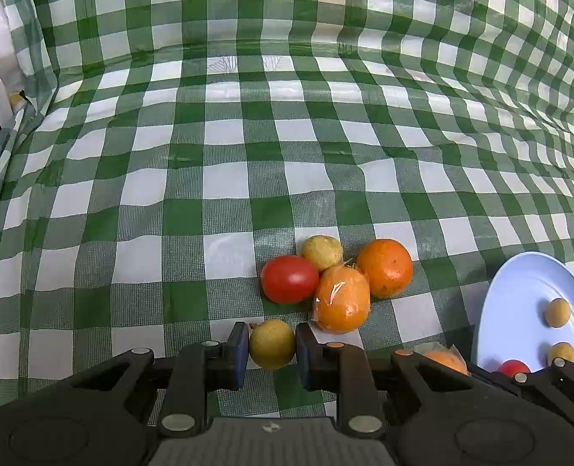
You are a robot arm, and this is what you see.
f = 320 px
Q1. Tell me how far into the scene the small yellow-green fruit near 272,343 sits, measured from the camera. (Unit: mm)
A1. 132 millimeters

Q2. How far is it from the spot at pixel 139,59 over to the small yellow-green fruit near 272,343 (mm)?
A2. 337 millimeters

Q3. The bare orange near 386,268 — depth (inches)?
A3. 7.4 inches

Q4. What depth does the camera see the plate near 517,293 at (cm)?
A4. 21.0 centimeters

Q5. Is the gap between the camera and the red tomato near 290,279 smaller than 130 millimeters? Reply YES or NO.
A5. NO

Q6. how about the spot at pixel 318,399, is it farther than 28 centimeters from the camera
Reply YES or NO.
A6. NO

